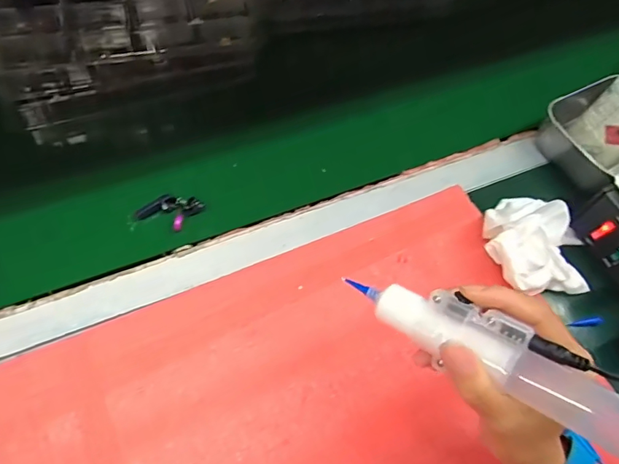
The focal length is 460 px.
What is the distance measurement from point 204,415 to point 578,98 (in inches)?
19.92

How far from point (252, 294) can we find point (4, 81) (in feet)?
0.992

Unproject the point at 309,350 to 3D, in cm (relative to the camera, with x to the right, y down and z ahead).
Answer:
(0.0, 8.8, 34.4)

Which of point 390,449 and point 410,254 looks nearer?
point 390,449

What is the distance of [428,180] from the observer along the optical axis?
441 millimetres

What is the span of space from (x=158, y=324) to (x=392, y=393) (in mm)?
179

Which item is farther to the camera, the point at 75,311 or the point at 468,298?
the point at 75,311

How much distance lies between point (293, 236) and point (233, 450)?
17.3cm

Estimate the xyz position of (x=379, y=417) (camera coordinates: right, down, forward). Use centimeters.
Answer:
(5.0, 13.2, 32.9)

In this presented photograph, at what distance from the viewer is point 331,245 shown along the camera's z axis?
0.392 metres

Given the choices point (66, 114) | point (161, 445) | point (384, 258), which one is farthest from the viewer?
point (66, 114)

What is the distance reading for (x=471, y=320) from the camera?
24.7 centimetres

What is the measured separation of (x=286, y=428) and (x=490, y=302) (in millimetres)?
165

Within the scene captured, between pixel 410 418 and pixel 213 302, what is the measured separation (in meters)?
0.168

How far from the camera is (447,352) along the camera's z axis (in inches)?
9.27

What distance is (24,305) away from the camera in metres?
0.344

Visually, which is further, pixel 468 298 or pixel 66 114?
pixel 66 114

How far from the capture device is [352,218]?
1.341ft

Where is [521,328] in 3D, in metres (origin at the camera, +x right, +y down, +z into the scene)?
(0.106, 0.049, 0.234)

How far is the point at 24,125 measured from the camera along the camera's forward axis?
0.439m

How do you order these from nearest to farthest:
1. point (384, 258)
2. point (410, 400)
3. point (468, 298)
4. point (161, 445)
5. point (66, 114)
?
point (468, 298) → point (161, 445) → point (410, 400) → point (384, 258) → point (66, 114)

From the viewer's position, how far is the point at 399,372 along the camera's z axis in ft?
1.131

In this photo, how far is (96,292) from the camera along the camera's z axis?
13.88 inches
